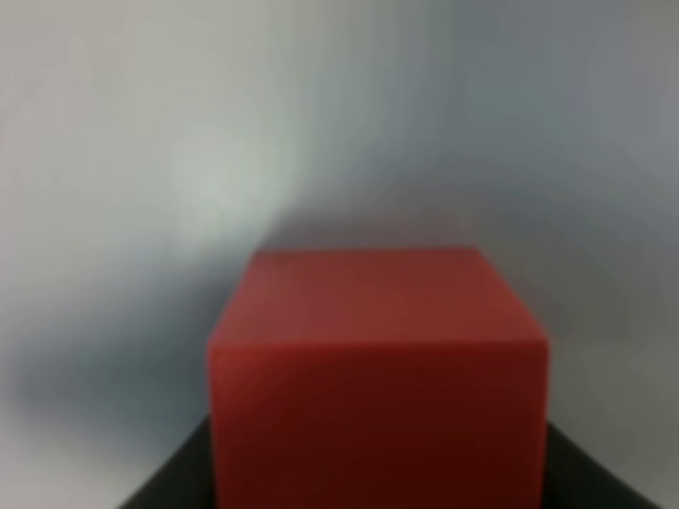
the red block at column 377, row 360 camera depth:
3.5 inches
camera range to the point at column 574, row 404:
5.5 inches
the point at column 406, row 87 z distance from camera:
4.9 inches
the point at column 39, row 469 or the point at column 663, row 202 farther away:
the point at column 663, row 202
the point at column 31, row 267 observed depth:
5.4 inches
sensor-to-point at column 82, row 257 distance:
5.3 inches
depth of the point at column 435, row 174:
5.0 inches
